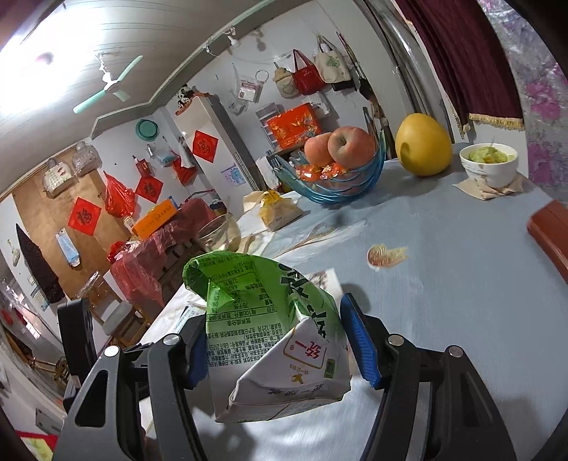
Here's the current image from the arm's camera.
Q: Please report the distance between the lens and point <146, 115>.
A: 222.4 cm
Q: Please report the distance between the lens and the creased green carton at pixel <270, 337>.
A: 8.4 cm
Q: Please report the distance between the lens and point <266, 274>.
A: 10.1 cm
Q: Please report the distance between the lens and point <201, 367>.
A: 7.3 cm
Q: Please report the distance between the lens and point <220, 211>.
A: 274.8 cm
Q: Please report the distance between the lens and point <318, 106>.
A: 185.9 cm
